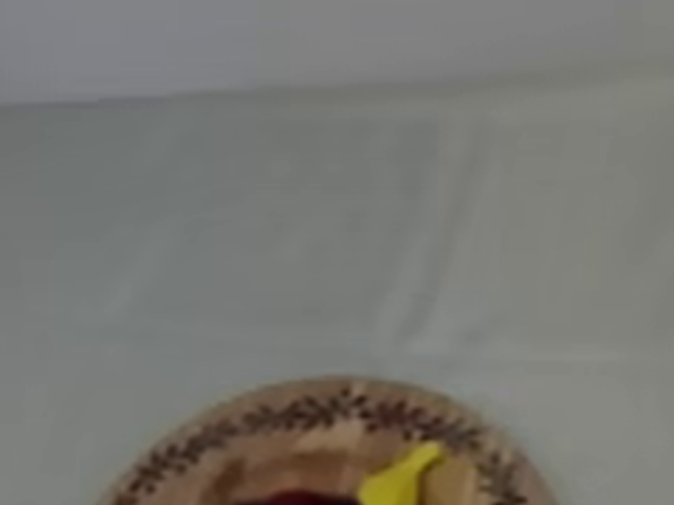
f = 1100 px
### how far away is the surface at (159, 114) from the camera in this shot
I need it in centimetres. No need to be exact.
87 centimetres

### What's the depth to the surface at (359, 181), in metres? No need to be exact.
0.74 metres

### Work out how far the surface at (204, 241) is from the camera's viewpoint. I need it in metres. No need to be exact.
0.76 metres

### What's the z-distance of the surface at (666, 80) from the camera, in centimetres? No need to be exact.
70 centimetres

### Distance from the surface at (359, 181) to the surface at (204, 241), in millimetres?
116 millimetres

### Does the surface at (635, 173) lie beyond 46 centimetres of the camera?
yep

